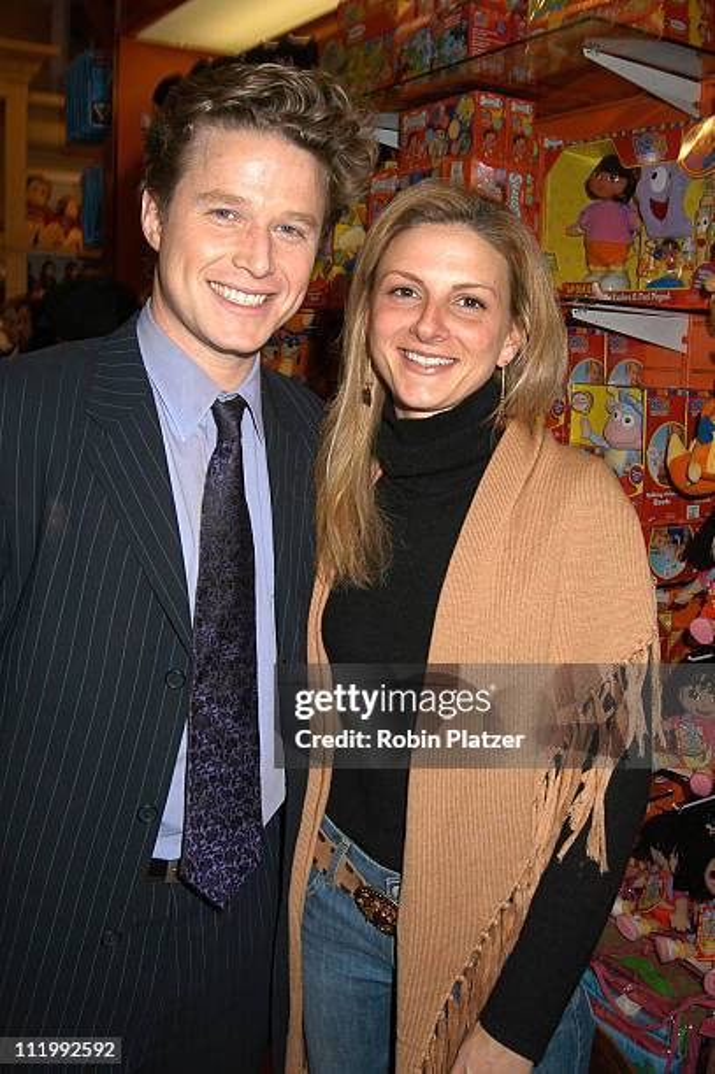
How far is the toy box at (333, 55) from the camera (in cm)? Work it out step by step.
Opposite edges: (335, 34), (339, 82)
Actual size ≈ 12.8 cm
Apparent size = √((339 − 335)² + (82 − 34)²) = 48 px
Focal length ≈ 1090 px
Distance = focal length × actual size ÷ apparent size = 1090 × 12.8 ÷ 48 = 290.7 cm
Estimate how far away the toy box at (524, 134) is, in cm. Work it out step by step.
Opposite edges: (522, 100), (521, 168)
Actual size ≈ 15.2 cm
Apparent size = √((522 − 521)² + (168 − 100)²) = 68 px
Distance = focal length × actual size ÷ apparent size = 1090 × 15.2 ÷ 68 = 243.6 cm
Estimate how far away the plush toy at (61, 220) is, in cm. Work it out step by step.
Opposite edges: (65, 196), (65, 252)
Actual size ≈ 32.5 cm
Apparent size = 252 − 196 = 56 px
Distance = focal length × actual size ÷ apparent size = 1090 × 32.5 ÷ 56 = 632.6 cm
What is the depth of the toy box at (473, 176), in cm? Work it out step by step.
Opposite edges: (439, 165), (507, 190)
Actual size ≈ 15.6 cm
Apparent size = √((507 − 439)² + (190 − 165)²) = 72 px
Distance = focal length × actual size ÷ apparent size = 1090 × 15.6 ÷ 72 = 236.2 cm
